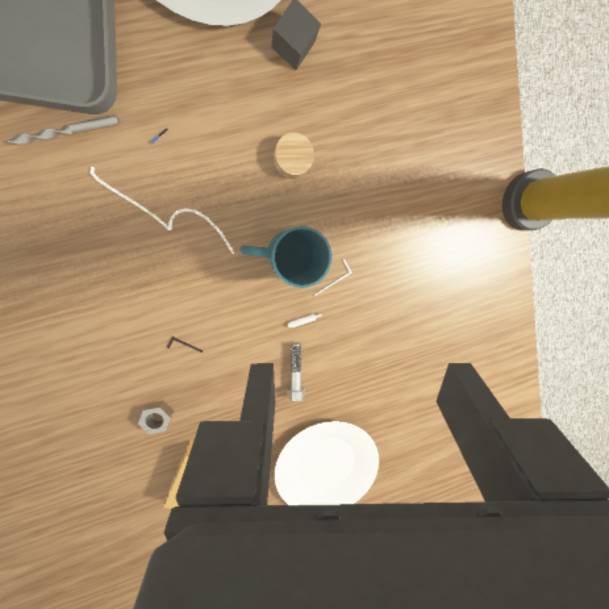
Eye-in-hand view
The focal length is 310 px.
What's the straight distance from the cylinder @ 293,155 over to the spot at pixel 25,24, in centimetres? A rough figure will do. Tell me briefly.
About 32 centimeters, straight-line.
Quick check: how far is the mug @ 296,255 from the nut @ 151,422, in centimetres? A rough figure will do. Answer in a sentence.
They're about 32 centimeters apart.
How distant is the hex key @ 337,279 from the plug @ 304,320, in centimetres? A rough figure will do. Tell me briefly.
8 centimeters or so.
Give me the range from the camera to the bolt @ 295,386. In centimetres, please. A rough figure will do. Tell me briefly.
Roughly 47 centimeters.
